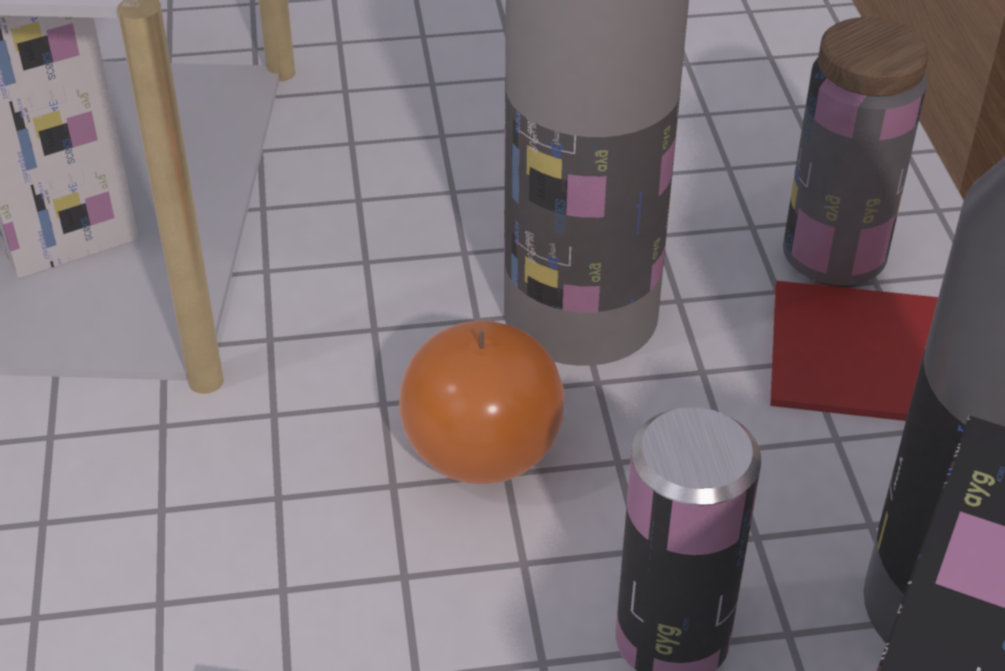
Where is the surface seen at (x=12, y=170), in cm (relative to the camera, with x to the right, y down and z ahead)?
(-26.7, -9.0, 86.6)

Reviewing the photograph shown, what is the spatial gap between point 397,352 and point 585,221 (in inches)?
5.64

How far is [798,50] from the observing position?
109.5cm

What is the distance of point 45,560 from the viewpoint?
774 mm

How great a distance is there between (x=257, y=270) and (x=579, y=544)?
0.892 feet

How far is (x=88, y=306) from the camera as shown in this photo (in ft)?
2.942

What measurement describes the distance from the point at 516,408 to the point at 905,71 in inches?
10.60

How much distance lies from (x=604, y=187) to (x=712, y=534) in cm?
21.1

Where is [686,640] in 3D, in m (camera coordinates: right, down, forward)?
(0.081, 0.133, 0.695)

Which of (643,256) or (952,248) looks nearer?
(952,248)

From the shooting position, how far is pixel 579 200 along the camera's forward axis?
793mm

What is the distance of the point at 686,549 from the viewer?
652 mm

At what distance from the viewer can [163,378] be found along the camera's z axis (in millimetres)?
863

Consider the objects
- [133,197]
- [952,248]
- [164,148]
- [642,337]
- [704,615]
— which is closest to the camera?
[952,248]

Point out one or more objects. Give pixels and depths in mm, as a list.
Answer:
- can (685,539): 648 mm
- tile (847,349): 875 mm

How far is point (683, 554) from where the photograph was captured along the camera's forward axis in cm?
65.4

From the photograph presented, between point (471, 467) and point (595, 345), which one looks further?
point (595, 345)

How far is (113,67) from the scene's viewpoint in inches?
42.02
